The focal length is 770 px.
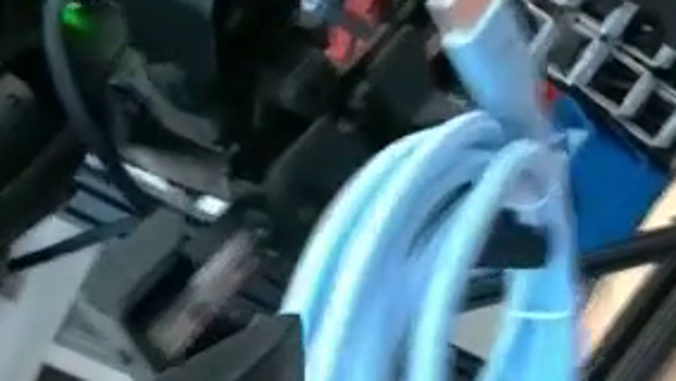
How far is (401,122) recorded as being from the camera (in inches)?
9.41

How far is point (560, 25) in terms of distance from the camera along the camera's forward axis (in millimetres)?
2080

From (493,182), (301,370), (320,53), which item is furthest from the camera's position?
(320,53)

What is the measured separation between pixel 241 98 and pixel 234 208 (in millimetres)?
33

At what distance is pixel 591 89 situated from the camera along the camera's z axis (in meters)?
2.129

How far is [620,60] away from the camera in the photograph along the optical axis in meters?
2.071

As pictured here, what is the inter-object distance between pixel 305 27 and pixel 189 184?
6.3 cm

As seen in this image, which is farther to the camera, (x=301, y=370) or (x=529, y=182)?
(x=529, y=182)

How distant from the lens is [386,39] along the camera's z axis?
0.245m

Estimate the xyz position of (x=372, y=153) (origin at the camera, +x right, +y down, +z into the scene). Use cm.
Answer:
(1.2, -1.1, 23.8)

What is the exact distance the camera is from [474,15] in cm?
17.3

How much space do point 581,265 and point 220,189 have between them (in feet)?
1.308

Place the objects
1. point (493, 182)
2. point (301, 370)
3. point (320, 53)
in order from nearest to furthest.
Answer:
point (301, 370) < point (493, 182) < point (320, 53)

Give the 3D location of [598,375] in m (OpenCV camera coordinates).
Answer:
(0.231, 0.163, 0.648)

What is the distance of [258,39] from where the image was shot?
0.233 meters

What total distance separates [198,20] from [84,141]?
77 mm

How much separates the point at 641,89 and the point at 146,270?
209.2 cm

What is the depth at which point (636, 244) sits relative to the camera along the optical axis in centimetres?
56.7

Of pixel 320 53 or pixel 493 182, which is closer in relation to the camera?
pixel 493 182

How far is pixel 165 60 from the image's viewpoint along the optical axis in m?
0.238

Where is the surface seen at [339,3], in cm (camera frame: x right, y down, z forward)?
(1.4, -61.7, 257.3)

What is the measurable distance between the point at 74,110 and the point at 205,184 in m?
0.052
